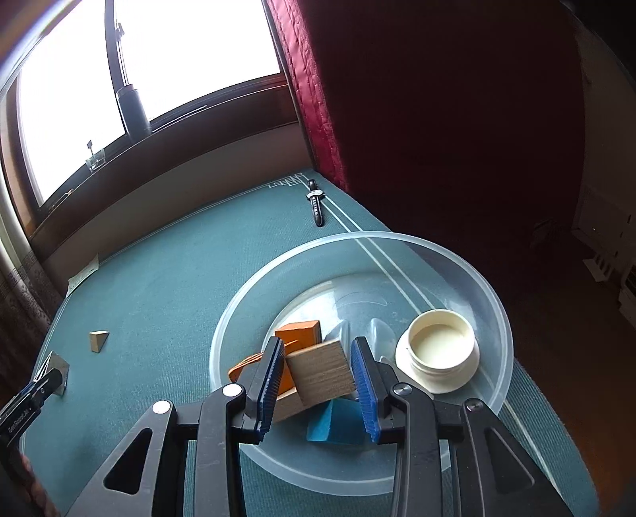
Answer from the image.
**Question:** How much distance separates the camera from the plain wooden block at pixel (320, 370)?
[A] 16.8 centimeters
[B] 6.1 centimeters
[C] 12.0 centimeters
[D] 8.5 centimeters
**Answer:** C

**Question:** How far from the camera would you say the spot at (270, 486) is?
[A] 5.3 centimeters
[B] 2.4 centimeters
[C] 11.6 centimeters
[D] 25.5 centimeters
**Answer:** C

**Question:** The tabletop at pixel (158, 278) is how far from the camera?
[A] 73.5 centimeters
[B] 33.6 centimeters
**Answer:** B

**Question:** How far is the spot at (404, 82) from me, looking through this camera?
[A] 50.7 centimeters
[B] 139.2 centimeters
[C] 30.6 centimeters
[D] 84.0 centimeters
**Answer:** C

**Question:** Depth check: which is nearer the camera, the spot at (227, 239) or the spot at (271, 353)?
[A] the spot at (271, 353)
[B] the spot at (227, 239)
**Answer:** A

